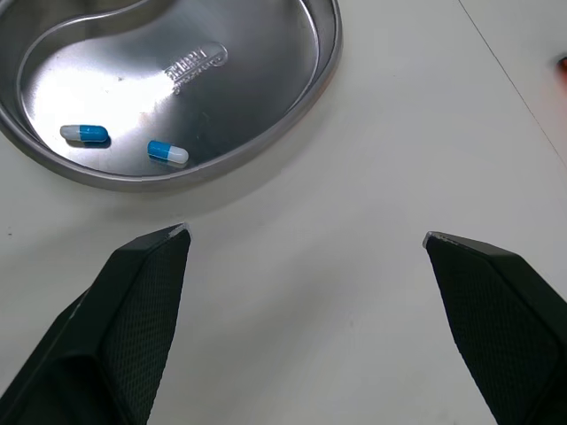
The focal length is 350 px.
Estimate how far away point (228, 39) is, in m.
0.194
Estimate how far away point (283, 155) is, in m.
0.182
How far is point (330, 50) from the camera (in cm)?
19.3
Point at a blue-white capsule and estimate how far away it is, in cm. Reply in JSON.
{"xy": [77, 133], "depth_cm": 15.8}
